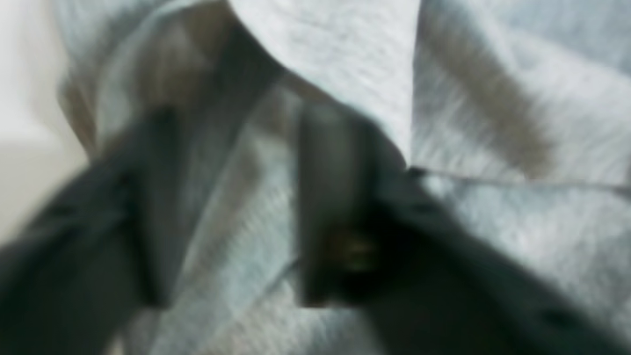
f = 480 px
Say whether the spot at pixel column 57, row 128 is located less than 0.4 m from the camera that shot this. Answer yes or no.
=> Yes.
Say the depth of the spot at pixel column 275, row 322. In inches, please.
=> About 5.5 in from the camera.
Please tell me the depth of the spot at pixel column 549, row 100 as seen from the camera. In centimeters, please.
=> Depth: 13.4 cm.
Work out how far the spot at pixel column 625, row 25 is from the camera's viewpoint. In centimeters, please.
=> Maybe 14.4 cm.
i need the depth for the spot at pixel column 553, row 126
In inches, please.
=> Close to 5.4 in.
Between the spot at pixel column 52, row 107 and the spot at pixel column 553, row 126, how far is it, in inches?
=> Best guess: 6.6 in.
